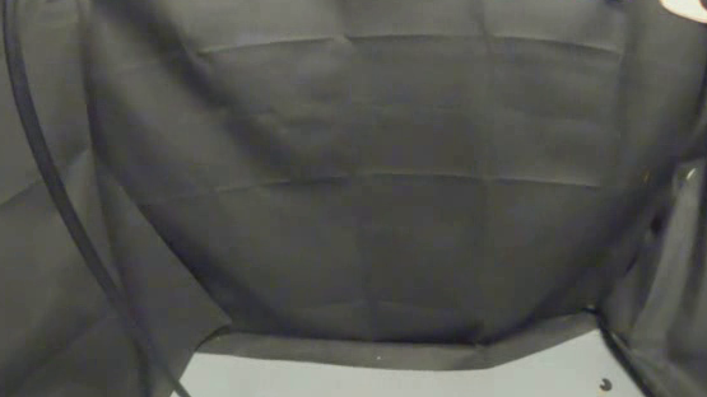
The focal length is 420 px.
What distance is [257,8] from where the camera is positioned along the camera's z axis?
2.365ft

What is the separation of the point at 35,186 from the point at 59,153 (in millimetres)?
105

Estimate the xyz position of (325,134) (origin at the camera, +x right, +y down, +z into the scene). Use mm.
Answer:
(-58, -155, 842)

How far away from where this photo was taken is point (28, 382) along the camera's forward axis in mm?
570

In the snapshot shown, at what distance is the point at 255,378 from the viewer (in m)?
0.928

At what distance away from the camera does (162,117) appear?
2.744ft

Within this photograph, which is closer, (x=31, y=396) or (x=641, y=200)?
(x=31, y=396)

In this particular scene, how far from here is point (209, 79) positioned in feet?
2.611

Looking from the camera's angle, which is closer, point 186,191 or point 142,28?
point 142,28

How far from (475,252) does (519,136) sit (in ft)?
1.102

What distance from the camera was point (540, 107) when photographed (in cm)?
77.4

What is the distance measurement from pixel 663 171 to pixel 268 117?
0.932 m

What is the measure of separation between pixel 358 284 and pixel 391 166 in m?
0.363

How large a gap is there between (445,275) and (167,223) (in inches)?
28.30

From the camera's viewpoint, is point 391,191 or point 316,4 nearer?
point 316,4

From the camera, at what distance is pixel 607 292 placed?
99.7cm

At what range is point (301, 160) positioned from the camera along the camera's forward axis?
34.34 inches

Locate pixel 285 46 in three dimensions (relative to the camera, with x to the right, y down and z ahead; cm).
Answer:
(-13.2, -35.4, 75.9)

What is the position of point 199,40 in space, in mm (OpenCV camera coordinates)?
(-312, -397, 753)

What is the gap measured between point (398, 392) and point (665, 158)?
3.095 feet

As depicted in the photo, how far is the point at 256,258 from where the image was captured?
999 millimetres
